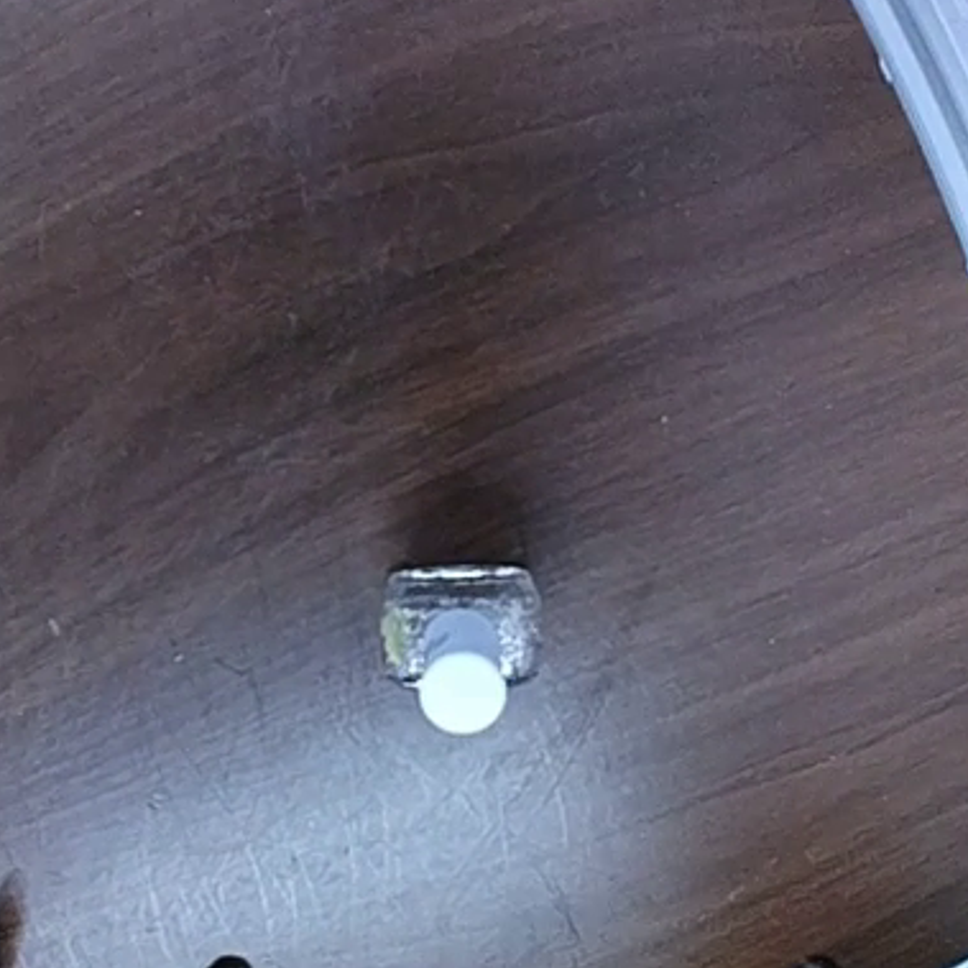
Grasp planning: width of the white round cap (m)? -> 0.015 metres
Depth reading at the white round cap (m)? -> 0.151 metres
